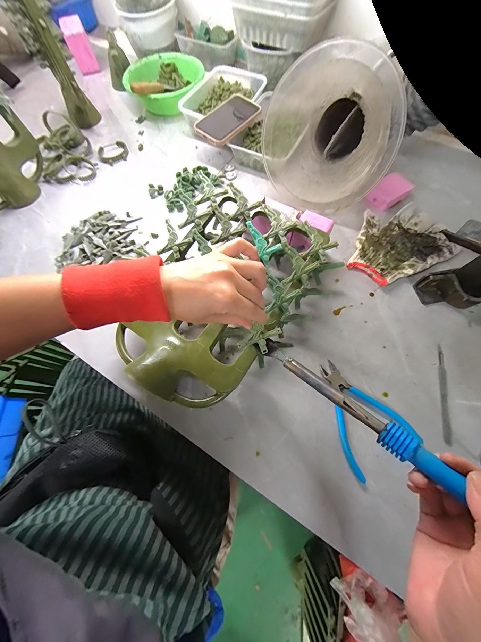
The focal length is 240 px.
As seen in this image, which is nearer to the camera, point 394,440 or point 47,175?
point 394,440

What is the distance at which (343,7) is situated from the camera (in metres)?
0.536

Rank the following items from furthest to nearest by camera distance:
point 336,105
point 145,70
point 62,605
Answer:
point 145,70, point 336,105, point 62,605

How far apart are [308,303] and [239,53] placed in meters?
0.820

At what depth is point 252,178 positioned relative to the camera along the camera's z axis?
0.545 metres

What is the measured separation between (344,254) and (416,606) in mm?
432

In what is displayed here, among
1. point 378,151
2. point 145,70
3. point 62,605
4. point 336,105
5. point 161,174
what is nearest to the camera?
point 62,605

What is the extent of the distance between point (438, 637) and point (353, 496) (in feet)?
0.452

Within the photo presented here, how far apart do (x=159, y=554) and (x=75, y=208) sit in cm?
63.8

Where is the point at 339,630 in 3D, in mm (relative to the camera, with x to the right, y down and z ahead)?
(223, 695, 534)

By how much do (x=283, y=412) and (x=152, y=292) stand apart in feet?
0.799

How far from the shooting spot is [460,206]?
479 mm

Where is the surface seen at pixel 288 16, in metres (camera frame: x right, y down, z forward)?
(0.100, -0.634, 0.496)

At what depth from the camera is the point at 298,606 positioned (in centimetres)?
78.7

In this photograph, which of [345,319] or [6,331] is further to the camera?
[345,319]

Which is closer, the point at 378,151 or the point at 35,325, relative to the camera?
the point at 35,325

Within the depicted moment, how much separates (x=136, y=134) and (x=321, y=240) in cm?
57.8

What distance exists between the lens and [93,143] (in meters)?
0.589

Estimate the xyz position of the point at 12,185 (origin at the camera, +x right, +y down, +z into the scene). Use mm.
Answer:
(-481, -286, 502)

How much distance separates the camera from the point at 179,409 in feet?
1.154

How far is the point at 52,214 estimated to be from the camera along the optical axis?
0.520 metres

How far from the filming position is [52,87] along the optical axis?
2.540 feet

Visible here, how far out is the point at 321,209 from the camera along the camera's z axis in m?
0.464
